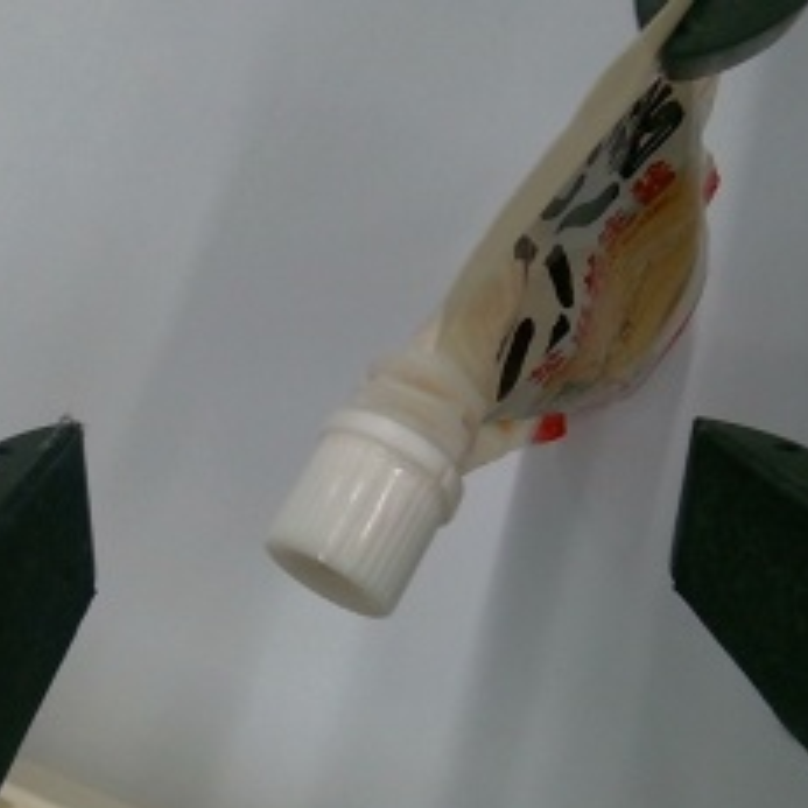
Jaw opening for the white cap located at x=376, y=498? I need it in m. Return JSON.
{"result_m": 0.016}
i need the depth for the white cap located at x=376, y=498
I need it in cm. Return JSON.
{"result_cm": 8.4}
